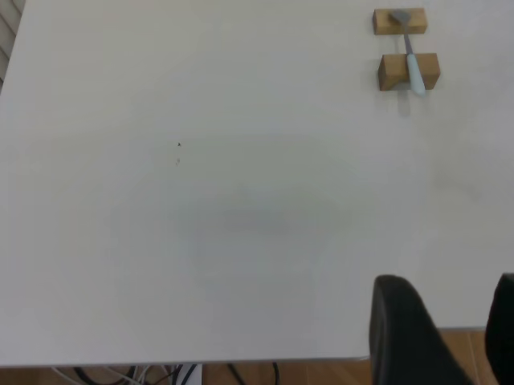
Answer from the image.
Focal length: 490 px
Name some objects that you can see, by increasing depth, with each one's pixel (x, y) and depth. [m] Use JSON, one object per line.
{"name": "spoon with light blue handle", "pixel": [417, 83], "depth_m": 0.525}
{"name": "wooden block", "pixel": [393, 70], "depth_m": 0.540}
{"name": "wooden block", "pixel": [384, 24], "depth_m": 0.591}

